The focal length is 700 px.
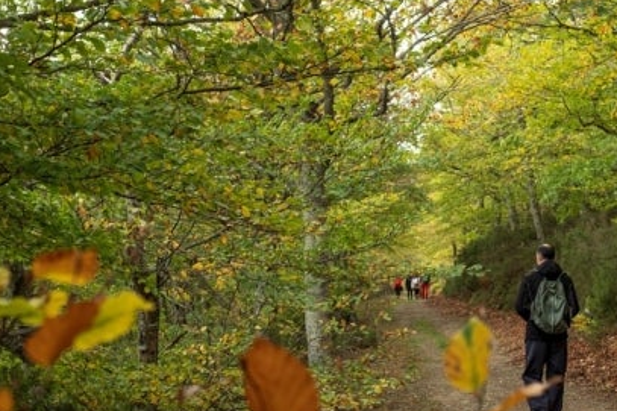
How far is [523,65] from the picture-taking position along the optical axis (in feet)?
45.0

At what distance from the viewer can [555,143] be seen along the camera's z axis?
14.9m

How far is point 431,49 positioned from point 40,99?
3.96 metres

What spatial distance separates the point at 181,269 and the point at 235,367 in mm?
1179

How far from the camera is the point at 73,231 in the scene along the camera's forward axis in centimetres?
476

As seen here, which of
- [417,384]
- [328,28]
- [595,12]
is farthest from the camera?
[417,384]

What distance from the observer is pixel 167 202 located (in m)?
4.57

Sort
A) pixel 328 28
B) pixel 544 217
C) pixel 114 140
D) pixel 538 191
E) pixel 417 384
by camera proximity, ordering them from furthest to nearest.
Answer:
pixel 544 217 → pixel 538 191 → pixel 417 384 → pixel 328 28 → pixel 114 140

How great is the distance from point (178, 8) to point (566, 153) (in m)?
13.7

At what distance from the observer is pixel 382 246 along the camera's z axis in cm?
984

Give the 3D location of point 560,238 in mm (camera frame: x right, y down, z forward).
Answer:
(7513, 996, 20415)

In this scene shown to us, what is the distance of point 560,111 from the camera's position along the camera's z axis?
457 inches

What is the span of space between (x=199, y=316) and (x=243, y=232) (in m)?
4.43

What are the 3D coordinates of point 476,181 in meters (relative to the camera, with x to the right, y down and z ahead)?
(4.97, -0.72, 20.29)

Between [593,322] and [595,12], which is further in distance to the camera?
[593,322]

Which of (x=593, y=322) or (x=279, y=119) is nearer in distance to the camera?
(x=279, y=119)

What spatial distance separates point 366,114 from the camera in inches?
349

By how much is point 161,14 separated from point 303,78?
43.6 inches

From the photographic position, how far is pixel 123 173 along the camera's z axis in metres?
3.96

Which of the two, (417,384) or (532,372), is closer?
(532,372)

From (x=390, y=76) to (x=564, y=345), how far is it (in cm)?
337

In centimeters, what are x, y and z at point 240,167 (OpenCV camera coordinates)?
(-51, -29, 532)

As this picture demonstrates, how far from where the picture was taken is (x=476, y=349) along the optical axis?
0.59m
